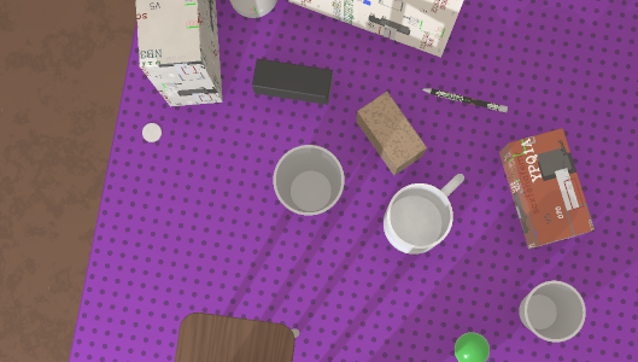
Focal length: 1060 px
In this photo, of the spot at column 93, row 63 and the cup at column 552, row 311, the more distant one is the spot at column 93, row 63.
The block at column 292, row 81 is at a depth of 1.23 m.
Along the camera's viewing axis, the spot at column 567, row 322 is 1.18 m out.
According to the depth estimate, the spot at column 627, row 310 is 1.23 m from the camera.
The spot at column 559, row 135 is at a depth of 1.19 m.
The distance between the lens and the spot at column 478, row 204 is 1.25 m.
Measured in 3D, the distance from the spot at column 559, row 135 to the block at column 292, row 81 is 0.31 m.
